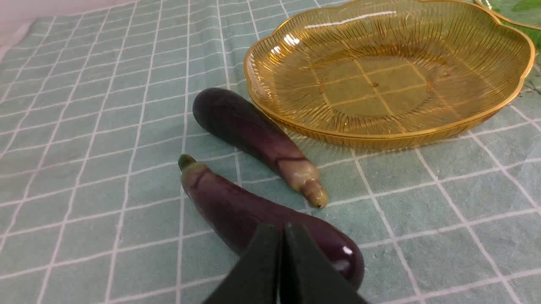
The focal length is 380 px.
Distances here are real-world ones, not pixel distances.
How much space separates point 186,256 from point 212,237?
2.2cm

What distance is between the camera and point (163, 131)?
373 mm

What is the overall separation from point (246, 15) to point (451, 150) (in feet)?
1.196

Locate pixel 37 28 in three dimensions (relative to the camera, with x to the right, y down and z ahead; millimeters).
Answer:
(-384, -210, 627)

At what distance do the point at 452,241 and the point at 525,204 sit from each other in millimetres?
58

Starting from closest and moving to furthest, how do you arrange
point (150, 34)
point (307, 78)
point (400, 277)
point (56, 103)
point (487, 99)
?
point (400, 277) < point (487, 99) < point (307, 78) < point (56, 103) < point (150, 34)

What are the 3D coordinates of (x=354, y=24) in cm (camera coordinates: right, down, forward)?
(9.2, -14.8, 42.7)

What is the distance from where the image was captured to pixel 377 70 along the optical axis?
392 mm

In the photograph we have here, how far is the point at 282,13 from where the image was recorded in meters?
0.536

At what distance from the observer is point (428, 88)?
0.358 meters

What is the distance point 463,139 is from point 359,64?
5.76 inches

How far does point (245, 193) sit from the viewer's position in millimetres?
252

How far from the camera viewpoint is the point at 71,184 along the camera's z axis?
0.335 meters

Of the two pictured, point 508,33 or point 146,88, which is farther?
point 146,88

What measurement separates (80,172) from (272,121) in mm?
181

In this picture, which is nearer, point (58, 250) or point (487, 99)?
point (58, 250)

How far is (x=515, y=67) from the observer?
0.320 m

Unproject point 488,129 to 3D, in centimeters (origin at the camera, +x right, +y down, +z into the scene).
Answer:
(17.3, -2.2, 30.7)

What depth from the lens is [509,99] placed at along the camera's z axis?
269 mm

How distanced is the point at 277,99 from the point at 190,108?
3.61 inches

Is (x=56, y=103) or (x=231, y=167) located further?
(x=56, y=103)

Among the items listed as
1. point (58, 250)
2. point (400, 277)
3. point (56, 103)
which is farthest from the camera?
point (56, 103)

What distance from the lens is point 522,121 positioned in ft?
1.011
